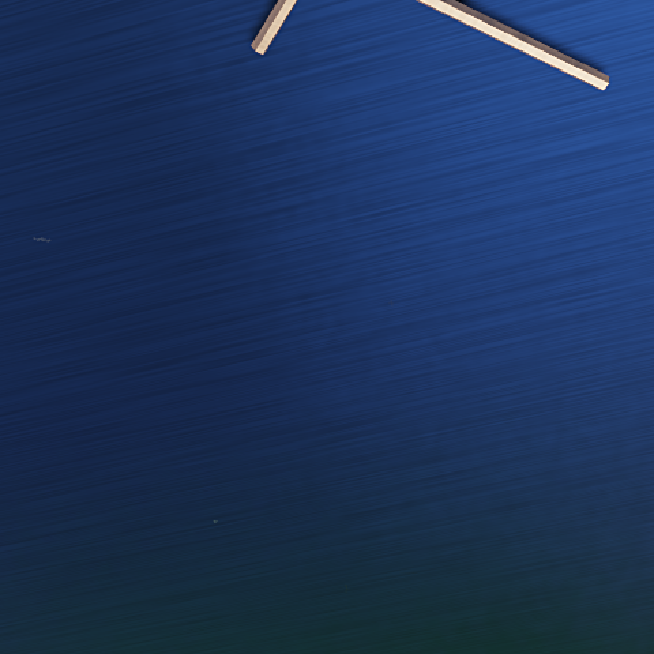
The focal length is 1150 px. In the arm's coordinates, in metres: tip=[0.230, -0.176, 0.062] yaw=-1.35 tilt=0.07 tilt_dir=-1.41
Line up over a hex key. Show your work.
Hex key: pixel (470, 21)
Where the gripper would land: (237, 21)
Offset right in the picture ~ 0.043 m
Offset up in the picture ~ -0.001 m
Picture right, in the arm's axes = (cos(yaw), sin(yaw)) = (cos(-1.35), sin(-1.35)) = (0.219, -0.976)
Picture up, in the arm's axes = (-sin(yaw), cos(yaw)) = (0.976, 0.219)
Move = offset right * picture right + offset up * picture up = 0.043 * (0.219, -0.976) + (-0.001) * (0.976, 0.219) = (0.008, -0.042) m
Target = tip + move = (0.230, -0.176) + (0.008, -0.042) = (0.238, -0.218) m
Distance to move = sqrt(0.008**2 + (-0.042)**2) = 0.043 m
Already lined up (within 0.02 m)? 0.043 >= 0.02, so no
